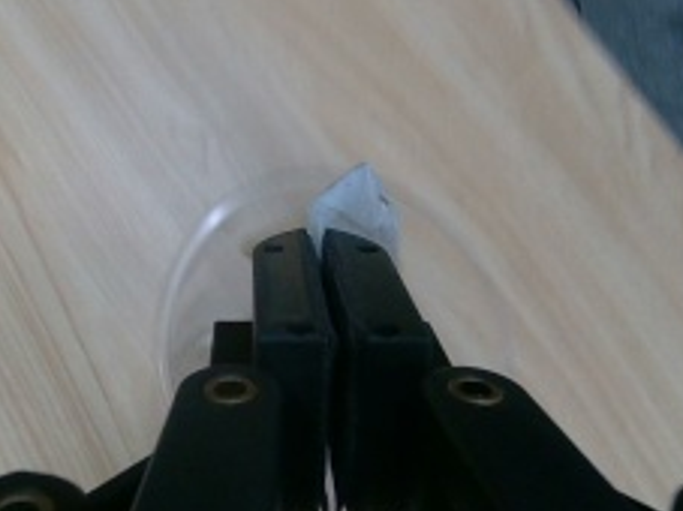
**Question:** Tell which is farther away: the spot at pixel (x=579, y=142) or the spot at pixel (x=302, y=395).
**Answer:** the spot at pixel (x=579, y=142)

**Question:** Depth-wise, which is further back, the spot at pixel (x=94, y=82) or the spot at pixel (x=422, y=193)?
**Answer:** the spot at pixel (x=422, y=193)

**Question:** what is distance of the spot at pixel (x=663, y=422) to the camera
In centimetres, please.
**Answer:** approx. 26.2 cm

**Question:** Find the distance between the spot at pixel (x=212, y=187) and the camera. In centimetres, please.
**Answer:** approx. 22.5 cm

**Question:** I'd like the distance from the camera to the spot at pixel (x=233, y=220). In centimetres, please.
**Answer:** approx. 22.4 cm

